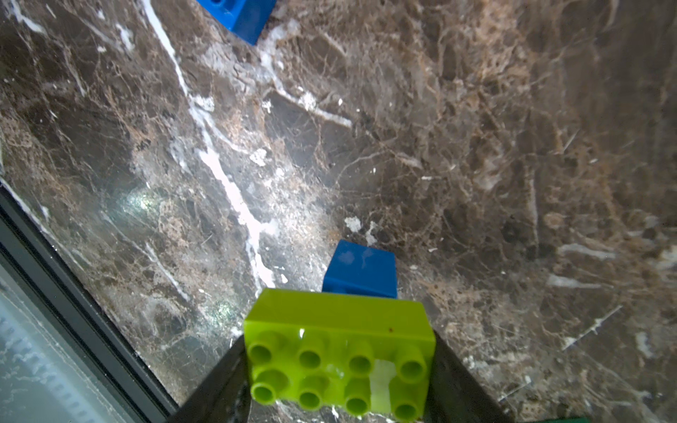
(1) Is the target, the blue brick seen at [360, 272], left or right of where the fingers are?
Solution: Right, as far as I can tell.
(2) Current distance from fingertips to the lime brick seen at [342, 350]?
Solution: It's 19 millimetres.
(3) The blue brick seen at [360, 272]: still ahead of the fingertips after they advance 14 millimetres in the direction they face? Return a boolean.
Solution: True
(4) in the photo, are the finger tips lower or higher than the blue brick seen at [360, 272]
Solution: In the photo, the finger tips appear lower than the blue brick seen at [360, 272].
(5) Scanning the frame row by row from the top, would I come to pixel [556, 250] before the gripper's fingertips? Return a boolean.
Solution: True.
